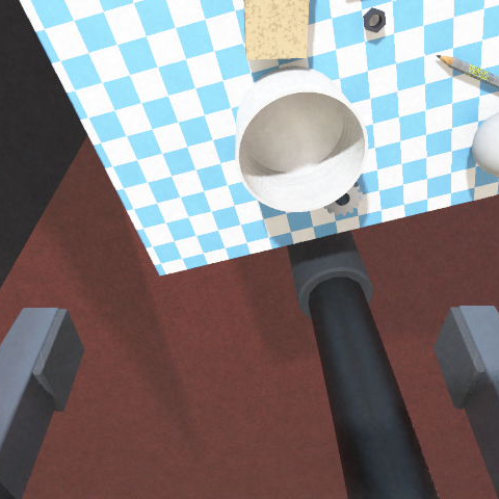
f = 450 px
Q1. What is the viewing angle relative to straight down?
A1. Roughly 37°.

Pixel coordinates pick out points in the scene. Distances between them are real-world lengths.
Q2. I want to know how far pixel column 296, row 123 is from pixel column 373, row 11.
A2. Roughly 4.3 inches.

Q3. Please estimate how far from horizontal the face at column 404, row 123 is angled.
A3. Roughly 0°.

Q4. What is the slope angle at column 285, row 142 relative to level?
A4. Roughly 0°.

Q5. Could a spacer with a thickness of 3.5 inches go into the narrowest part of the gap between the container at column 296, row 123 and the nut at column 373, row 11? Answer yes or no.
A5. No.

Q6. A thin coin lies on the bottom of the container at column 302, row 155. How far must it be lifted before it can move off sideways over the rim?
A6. Roughly 2.6 inches.

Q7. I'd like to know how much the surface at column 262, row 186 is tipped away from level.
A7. Roughly 88°.

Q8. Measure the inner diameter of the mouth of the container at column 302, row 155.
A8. Roughly 4.1 inches.

